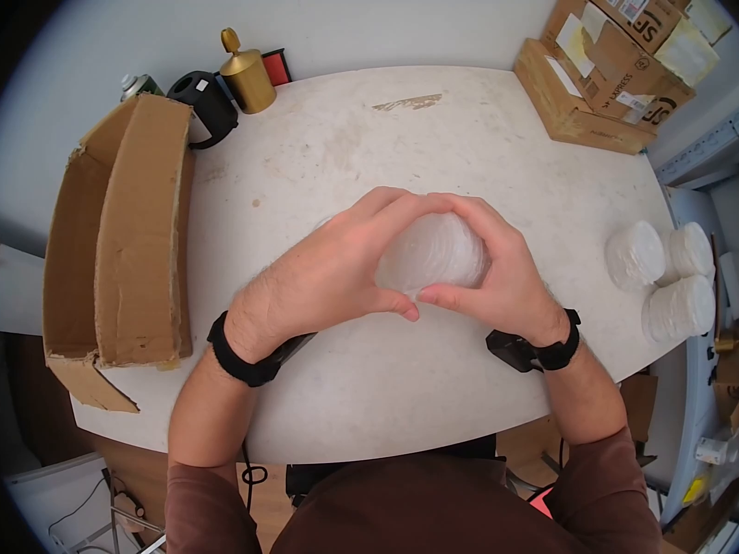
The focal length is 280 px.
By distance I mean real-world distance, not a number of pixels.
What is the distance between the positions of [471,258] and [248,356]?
194 millimetres

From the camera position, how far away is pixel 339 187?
1.181 ft

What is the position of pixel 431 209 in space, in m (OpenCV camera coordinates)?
(0.046, -0.051, 0.203)

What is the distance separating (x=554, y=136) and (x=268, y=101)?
48.6 cm

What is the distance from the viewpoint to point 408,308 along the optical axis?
0.238 meters

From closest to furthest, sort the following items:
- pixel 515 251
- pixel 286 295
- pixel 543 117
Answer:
pixel 286 295, pixel 515 251, pixel 543 117

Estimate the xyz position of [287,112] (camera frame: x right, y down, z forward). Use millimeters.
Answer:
(-137, -267, 392)

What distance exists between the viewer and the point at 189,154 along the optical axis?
382mm

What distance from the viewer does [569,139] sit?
35.5 centimetres

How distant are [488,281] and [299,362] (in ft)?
0.748

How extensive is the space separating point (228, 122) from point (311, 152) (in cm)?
18.0

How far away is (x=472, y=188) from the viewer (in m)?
0.353

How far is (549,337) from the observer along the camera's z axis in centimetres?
21.7

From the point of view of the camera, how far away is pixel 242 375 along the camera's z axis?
196mm

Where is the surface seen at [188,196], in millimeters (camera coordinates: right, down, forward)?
(-287, -127, 367)

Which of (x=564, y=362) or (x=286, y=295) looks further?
(x=564, y=362)

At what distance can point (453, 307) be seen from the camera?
220mm

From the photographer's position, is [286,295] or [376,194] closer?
[286,295]

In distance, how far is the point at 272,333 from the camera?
18.3 centimetres

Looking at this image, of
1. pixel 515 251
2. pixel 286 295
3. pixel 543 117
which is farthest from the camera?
pixel 543 117

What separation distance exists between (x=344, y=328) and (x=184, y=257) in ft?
0.844

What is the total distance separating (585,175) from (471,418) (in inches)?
16.93
